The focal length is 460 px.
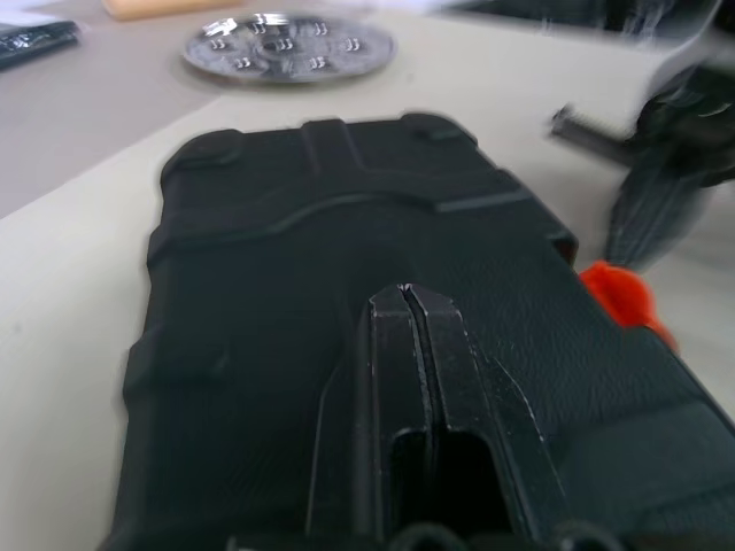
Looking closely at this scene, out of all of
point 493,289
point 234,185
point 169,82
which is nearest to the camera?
point 493,289

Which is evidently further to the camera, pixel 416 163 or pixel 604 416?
pixel 416 163

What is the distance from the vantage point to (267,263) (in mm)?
127

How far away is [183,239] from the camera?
135 millimetres

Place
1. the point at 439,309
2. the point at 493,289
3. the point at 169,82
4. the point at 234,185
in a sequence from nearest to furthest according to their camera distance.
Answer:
1. the point at 439,309
2. the point at 493,289
3. the point at 234,185
4. the point at 169,82

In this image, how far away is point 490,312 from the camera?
0.11 meters

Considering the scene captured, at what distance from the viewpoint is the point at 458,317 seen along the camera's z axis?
84 mm

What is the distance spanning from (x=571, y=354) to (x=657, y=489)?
31 millimetres

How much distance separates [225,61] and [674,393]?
0.40 meters

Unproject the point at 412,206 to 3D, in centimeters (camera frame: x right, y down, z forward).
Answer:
(1.4, -2.2, 14.4)

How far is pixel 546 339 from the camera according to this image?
0.11 metres

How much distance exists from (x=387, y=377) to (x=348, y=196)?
3.61 inches

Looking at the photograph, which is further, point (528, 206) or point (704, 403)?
point (528, 206)

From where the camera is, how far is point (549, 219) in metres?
0.14

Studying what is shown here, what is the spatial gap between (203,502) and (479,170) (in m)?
0.13

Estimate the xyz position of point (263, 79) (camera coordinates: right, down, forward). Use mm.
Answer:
(-84, -159, 364)

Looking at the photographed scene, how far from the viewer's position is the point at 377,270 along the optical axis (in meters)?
0.12

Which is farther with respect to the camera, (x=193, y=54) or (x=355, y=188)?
(x=193, y=54)

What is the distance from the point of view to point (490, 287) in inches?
4.69

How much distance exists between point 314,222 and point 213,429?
0.07 m

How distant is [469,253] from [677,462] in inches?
2.66

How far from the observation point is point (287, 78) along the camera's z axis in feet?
1.20

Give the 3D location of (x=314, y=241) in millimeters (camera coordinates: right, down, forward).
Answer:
(-16, -10, 134)
